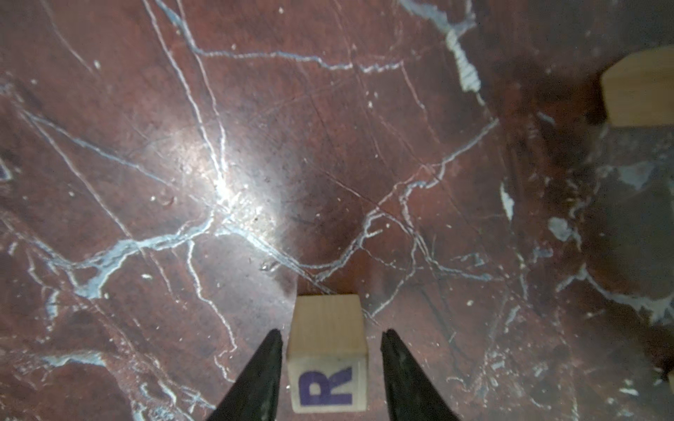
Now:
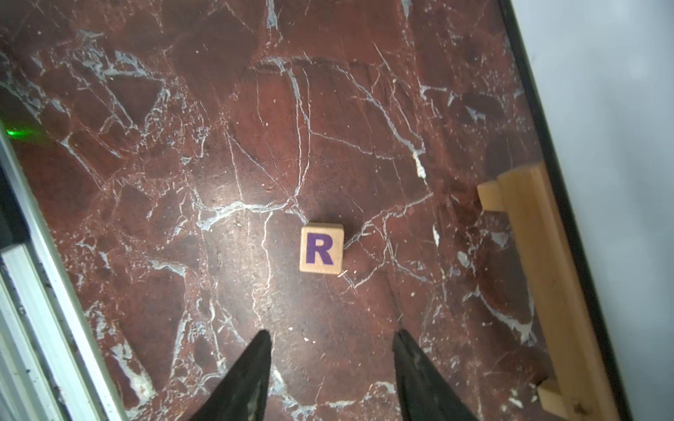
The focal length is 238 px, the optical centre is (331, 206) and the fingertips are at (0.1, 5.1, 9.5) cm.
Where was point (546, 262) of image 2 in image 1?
out of view
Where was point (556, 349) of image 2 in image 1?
out of view
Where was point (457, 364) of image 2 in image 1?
[544, 371]
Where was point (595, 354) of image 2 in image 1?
out of view
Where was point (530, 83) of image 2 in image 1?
out of view
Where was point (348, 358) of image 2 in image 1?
[382, 398]
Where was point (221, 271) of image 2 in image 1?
[154, 345]
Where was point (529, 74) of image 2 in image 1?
out of view
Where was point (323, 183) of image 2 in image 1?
[267, 162]
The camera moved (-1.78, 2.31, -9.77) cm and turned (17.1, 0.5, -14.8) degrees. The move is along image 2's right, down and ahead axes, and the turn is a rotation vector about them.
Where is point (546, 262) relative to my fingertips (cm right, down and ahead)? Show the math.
In image 1: out of view, so can't triangulate
Estimated depth ~ 13.2 cm
Right of the camera ~ 12.0 cm
Down from the camera ~ 2.9 cm
From the fingertips = (right, down, depth) - fingertips = (12.0, 2.9, 13.2) - (0.1, 5.1, 9.5) = (11.9, -2.2, 3.7) cm
Between the fingers? no
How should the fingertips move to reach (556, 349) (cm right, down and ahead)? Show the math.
In image 1: out of view, so can't triangulate
Estimated depth ~ 14.0 cm
Right of the camera ~ 13.3 cm
Down from the camera ~ 7.9 cm
From the fingertips = (right, down, depth) - fingertips = (13.3, 7.9, 14.0) - (0.1, 5.1, 9.5) = (13.2, 2.8, 4.5) cm
Between the fingers? no
